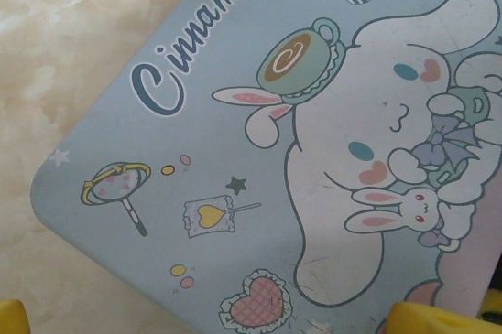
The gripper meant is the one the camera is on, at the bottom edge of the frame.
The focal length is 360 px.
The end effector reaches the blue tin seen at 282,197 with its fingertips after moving 1 inch to the right, 1 inch up and 1 inch forward.
